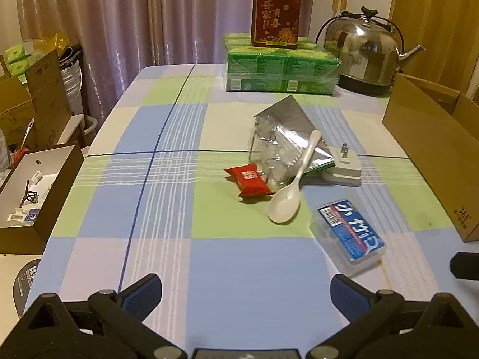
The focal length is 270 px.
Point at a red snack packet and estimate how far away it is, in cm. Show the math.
Location: (249, 181)
Opposite edges: (238, 187), (260, 175)
Span in pixels = sqrt((260 - 238)**2 + (187 - 175)**2) = 25 px
Actual span ~ 3.3 cm
Distance = focal length * actual span / span in pixels = 270 * 3.3 / 25 = 35.6 cm
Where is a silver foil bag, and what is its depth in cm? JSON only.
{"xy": [289, 136], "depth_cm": 36.3}
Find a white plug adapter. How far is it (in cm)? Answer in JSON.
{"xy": [344, 166], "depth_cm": 36.0}
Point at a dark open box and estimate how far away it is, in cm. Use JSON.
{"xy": [29, 195], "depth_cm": 63.6}
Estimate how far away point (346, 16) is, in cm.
56.8
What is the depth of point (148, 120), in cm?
46.5
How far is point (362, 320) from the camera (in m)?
0.075
